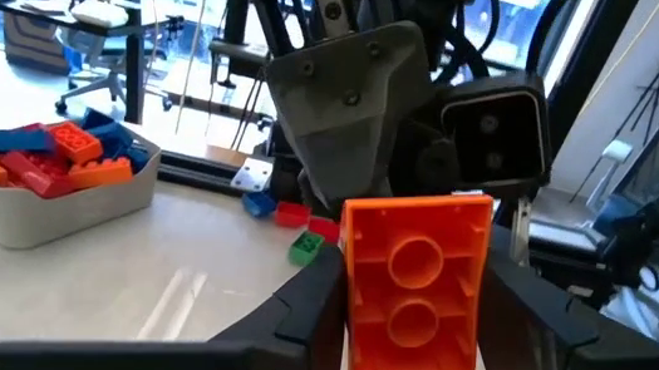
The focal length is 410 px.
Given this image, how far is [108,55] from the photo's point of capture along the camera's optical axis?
2431 millimetres

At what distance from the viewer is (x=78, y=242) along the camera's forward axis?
485 millimetres

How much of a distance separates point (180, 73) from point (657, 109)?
3159 mm

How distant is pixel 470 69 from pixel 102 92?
3029 mm

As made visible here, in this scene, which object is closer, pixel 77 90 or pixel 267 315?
pixel 267 315

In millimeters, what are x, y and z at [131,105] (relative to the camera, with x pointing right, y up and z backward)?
(-1017, 405, -2175)

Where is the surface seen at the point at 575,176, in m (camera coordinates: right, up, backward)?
(1.742, 0.062, -2.748)

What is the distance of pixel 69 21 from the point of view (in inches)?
62.63

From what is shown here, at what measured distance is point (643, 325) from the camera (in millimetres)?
1779

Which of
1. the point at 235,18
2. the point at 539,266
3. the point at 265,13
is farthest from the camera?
the point at 235,18

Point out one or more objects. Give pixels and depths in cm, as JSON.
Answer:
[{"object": "block", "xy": [414, 289], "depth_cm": 8.9}]

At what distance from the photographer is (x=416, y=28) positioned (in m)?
0.14

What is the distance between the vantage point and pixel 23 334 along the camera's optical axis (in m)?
0.37

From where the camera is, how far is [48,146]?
471mm

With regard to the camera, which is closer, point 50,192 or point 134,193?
point 50,192

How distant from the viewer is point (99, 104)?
8.582 ft

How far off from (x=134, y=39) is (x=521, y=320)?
219.6cm

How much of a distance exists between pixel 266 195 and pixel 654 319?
7.124ft
